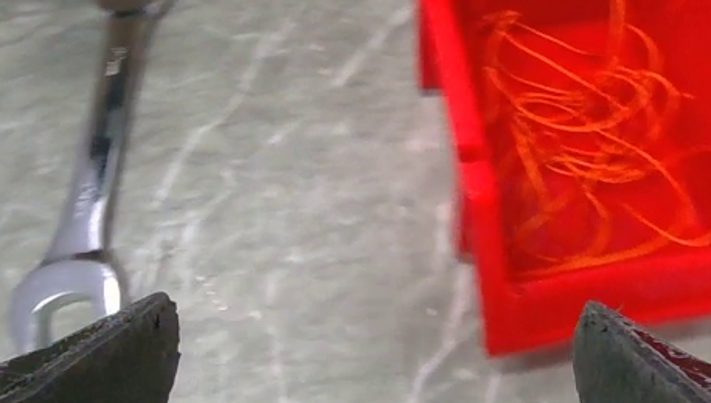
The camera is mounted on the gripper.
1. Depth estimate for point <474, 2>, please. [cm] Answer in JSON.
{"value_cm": 31.6}
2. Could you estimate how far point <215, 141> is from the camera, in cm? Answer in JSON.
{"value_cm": 32.9}
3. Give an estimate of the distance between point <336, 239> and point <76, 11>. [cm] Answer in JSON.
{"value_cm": 20.1}
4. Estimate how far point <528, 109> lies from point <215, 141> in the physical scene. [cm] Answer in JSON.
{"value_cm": 15.0}
